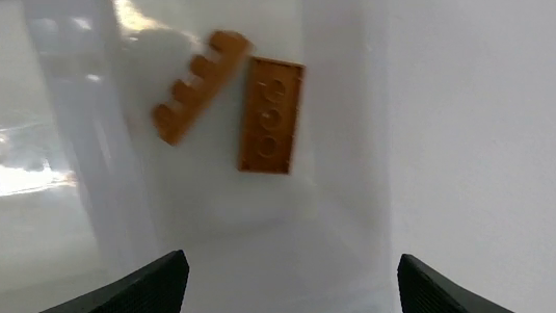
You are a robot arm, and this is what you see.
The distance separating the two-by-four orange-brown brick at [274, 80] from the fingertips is one hundred seventeen millimetres.
